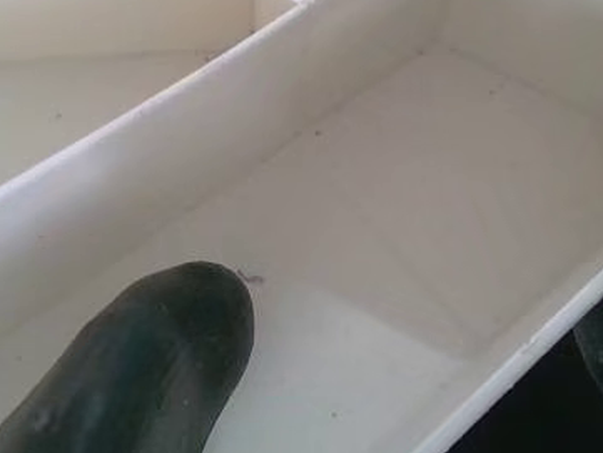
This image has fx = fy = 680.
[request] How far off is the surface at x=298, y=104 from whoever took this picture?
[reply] 12.5 centimeters
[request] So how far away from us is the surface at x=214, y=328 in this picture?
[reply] 8.3 centimeters
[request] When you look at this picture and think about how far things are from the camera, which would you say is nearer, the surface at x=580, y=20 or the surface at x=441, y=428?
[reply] the surface at x=441, y=428
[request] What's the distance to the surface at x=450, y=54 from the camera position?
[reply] 14.3 centimeters
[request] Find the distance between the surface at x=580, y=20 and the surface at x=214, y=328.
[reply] 8.6 centimeters
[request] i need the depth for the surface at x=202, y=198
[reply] 12.1 centimeters
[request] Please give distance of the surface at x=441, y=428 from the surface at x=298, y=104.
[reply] 6.6 centimeters
